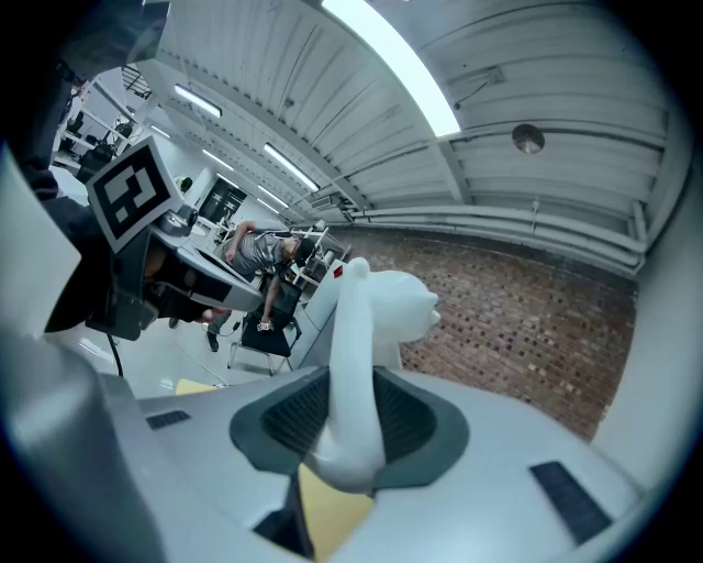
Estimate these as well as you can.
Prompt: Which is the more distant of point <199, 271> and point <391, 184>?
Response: In terms of distance to the camera, between point <199, 271> and point <391, 184> the larger belongs to point <391, 184>.

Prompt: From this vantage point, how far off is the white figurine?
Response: The white figurine appears at a camera distance of 10.9 centimetres.

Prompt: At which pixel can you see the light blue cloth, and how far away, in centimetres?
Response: I don't see any light blue cloth in this image.

